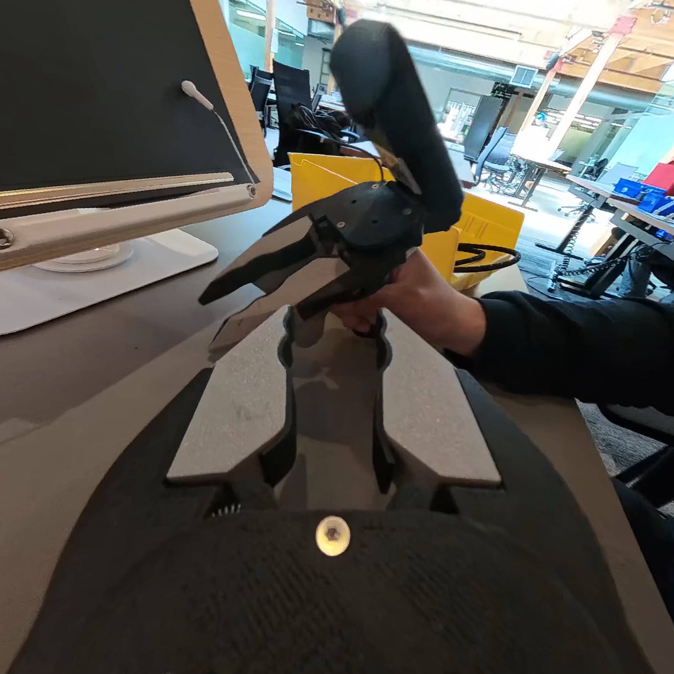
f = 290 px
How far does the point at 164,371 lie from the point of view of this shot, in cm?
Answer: Close to 21 cm.
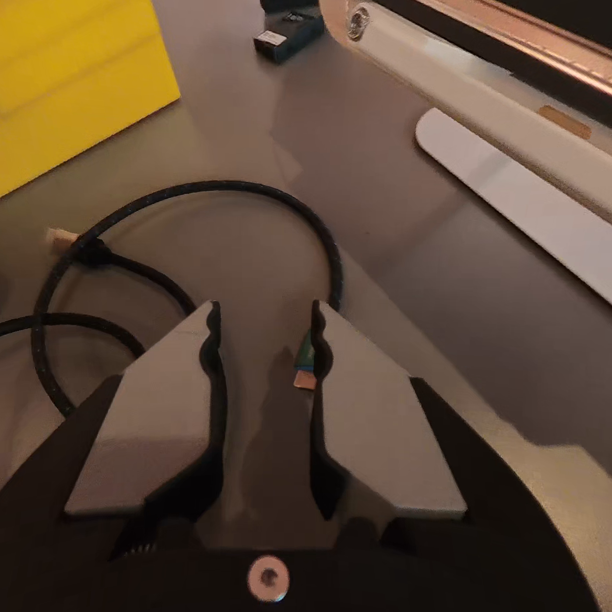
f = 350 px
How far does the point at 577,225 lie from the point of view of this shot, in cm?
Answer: Close to 22 cm.
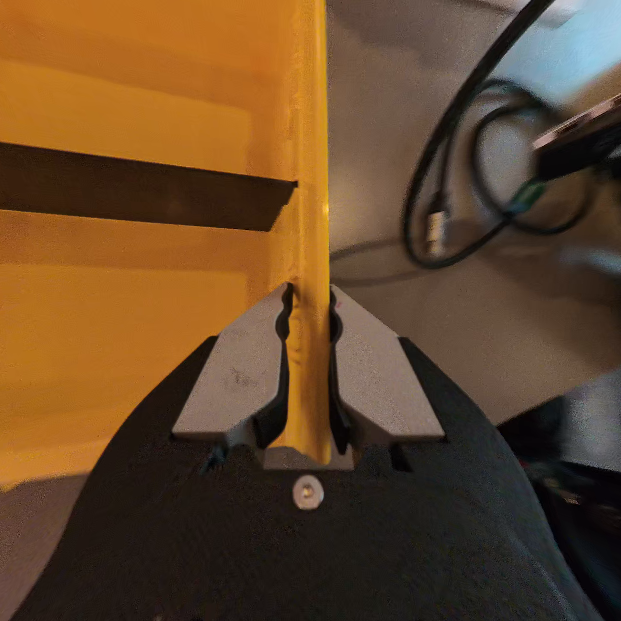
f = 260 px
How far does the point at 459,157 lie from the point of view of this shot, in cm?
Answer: Close to 26 cm.
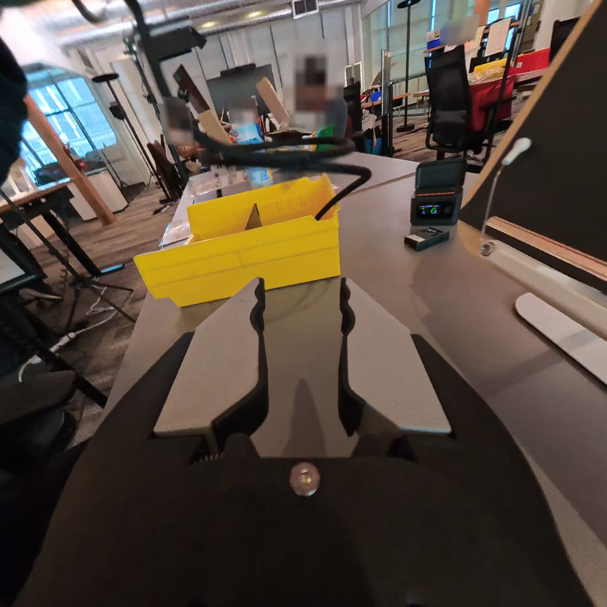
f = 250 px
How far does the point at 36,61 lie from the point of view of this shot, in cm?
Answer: Close to 408 cm.
